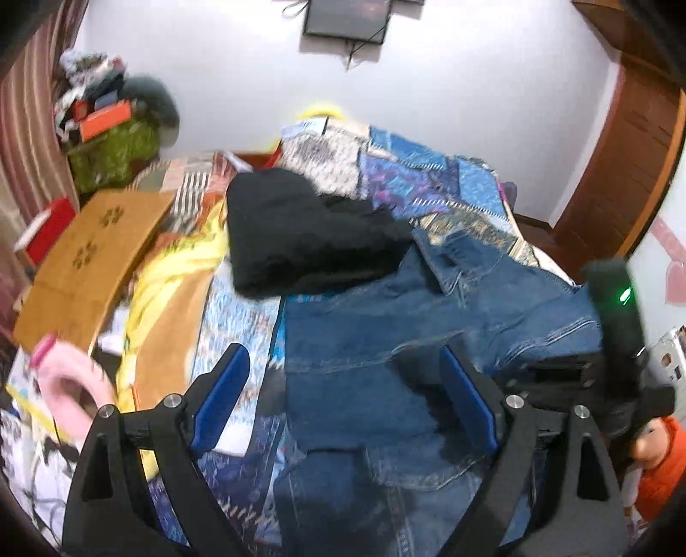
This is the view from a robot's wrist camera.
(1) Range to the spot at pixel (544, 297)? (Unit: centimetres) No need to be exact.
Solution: roughly 35 centimetres
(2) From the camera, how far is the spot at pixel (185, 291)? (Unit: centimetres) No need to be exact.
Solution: roughly 30 centimetres
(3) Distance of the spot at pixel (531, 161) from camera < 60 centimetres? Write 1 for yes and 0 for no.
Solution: 0
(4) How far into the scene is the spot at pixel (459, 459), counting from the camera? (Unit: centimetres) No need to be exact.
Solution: roughly 18 centimetres
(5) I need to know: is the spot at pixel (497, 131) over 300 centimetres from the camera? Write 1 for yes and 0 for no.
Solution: 0
